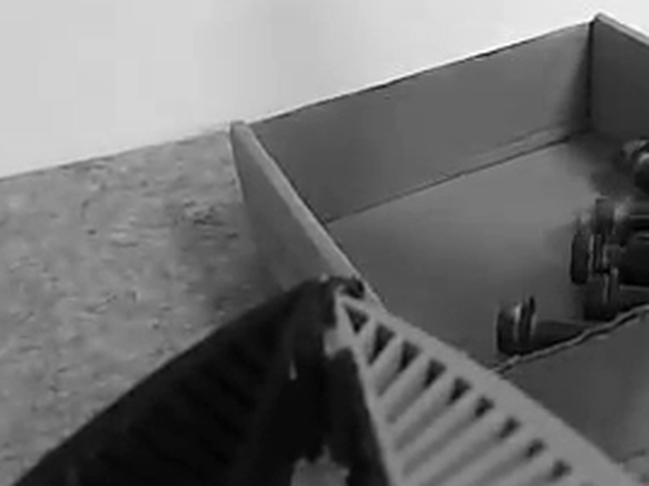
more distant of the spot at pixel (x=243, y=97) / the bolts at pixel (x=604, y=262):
The spot at pixel (x=243, y=97)
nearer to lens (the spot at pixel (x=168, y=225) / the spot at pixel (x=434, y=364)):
The spot at pixel (x=434, y=364)
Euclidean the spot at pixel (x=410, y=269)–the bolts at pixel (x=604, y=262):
3 inches
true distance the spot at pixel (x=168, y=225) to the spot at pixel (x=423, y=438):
13 inches
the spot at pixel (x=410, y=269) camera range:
15 inches
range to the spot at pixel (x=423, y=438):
4 inches
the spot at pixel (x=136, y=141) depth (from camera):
19 inches
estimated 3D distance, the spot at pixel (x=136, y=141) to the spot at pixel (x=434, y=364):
15 inches
